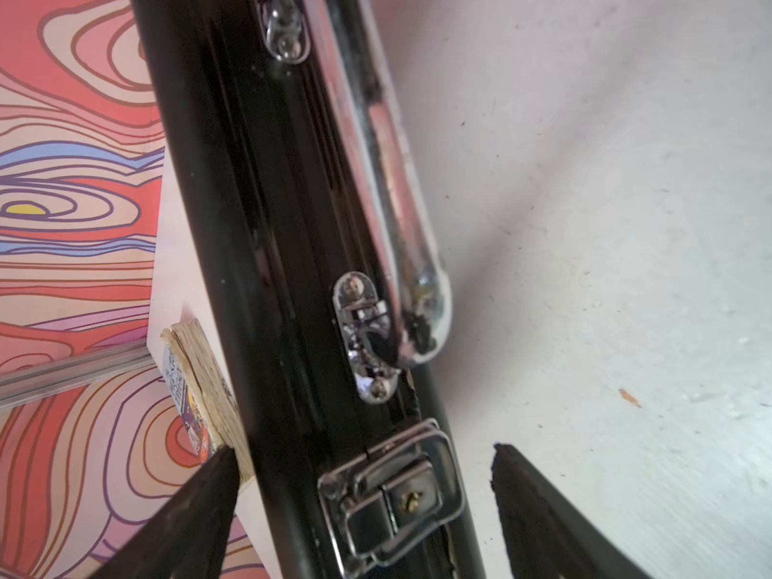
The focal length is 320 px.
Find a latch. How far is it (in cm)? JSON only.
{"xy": [392, 495], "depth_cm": 8.9}
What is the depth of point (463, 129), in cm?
17.3
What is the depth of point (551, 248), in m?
0.156
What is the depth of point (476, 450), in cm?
19.8
